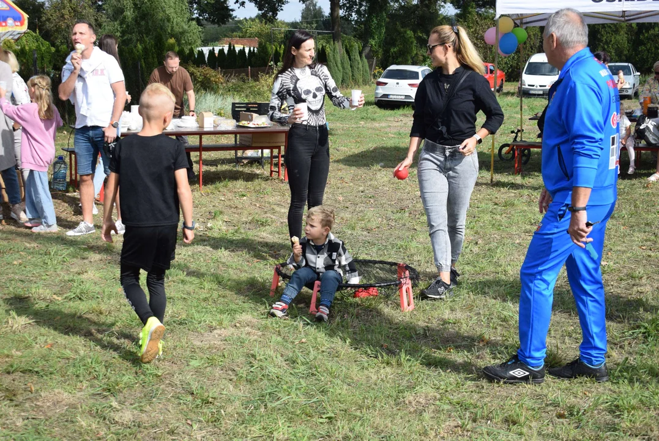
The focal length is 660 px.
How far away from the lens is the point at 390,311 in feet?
16.0

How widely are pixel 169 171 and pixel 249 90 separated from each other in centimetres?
1943

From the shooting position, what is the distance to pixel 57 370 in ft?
12.5

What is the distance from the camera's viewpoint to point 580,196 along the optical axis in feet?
10.2

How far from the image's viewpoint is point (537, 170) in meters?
11.7

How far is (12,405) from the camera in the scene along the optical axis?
3.40m

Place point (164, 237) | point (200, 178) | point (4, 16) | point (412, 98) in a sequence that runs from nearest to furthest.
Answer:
point (164, 237)
point (200, 178)
point (4, 16)
point (412, 98)

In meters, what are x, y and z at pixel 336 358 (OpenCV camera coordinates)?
(0.04, 0.85, 4.05)

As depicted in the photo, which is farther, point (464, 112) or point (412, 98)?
point (412, 98)

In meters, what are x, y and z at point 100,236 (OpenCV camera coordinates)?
(-2.44, 0.17, 7.03)

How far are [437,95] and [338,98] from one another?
118 cm

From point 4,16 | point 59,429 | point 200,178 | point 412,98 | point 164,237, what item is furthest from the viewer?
point 412,98

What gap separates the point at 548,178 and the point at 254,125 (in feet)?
23.7

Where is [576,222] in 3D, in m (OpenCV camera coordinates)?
(1.17, 0.01, 3.13)

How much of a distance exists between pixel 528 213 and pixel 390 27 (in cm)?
3671

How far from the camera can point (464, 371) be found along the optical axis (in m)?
3.87

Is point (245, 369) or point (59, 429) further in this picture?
point (245, 369)

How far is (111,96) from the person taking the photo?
6715 mm

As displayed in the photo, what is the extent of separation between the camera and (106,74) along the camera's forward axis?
21.8 feet

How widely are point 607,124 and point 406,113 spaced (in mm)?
18842

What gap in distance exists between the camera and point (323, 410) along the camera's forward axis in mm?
3416

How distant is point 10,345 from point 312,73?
10.3ft
